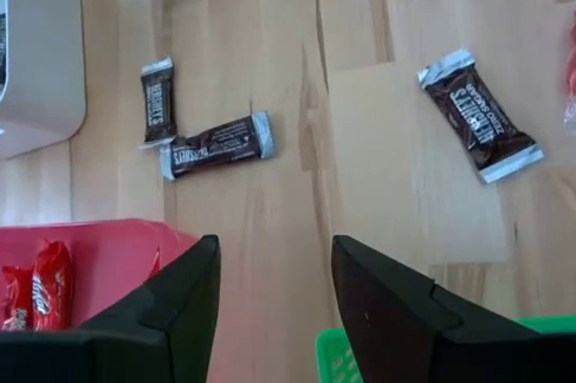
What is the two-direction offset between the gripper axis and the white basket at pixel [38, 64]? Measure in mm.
The gripper should go 166 mm left and 43 mm up.
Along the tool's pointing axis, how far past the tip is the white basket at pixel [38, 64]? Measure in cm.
About 20.6 cm, forward only.
